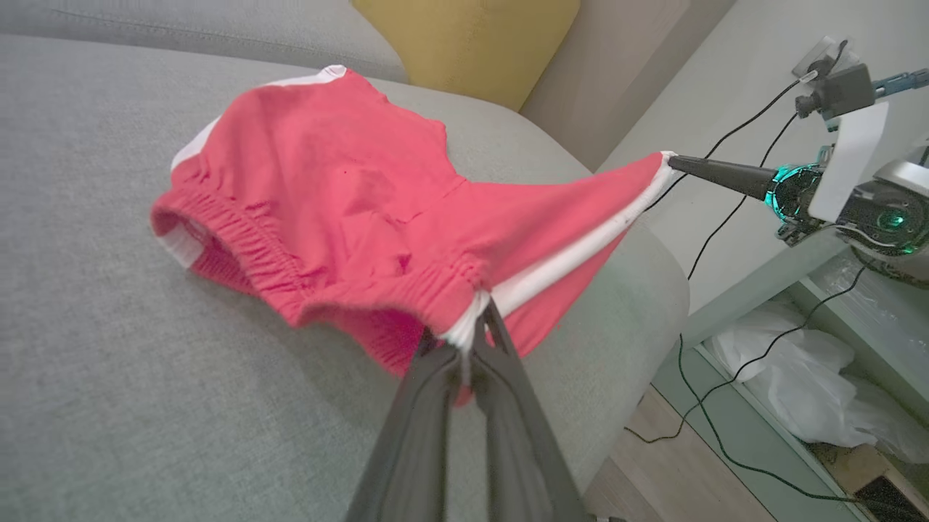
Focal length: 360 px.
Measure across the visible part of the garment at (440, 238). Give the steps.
True size ≈ 21.2 cm
Opposite edges: (171, 168), (592, 278)
Apparent size = √((592 − 171)² + (278 − 168)²) = 435 px
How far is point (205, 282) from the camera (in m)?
0.174
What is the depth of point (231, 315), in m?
0.171
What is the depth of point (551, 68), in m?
0.849
